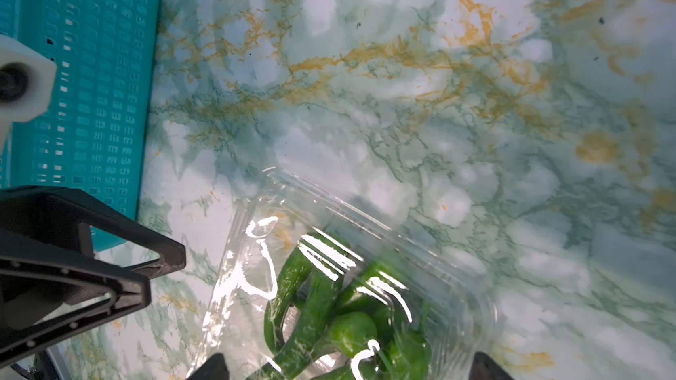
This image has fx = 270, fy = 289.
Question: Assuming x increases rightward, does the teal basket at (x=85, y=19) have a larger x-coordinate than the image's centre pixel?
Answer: no

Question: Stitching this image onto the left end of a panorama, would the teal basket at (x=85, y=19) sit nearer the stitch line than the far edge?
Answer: no

